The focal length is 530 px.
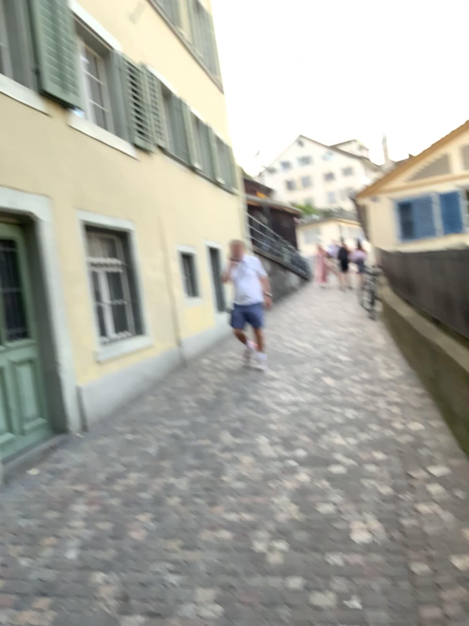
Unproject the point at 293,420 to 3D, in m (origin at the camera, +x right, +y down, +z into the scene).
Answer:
(0.52, 0.99, 4.77)

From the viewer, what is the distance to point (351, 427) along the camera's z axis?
4.36m

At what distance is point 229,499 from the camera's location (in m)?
3.37

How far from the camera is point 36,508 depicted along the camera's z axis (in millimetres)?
3500

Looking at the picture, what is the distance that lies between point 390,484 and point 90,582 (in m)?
1.82

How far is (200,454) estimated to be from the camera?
4211 millimetres

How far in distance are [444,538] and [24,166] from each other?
453 cm

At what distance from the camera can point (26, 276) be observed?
4781 millimetres

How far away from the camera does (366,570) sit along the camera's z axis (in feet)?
8.02

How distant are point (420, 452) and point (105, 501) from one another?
2180 mm

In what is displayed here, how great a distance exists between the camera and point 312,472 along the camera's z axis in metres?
3.61

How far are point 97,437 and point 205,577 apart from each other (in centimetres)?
264

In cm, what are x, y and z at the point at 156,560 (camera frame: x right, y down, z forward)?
(-41, 129, 272)

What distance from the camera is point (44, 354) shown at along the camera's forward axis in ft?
16.1

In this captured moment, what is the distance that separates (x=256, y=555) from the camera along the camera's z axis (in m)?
2.66

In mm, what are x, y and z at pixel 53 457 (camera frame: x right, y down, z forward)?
(-1538, 1236, 4449)

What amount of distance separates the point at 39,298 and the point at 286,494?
294 centimetres
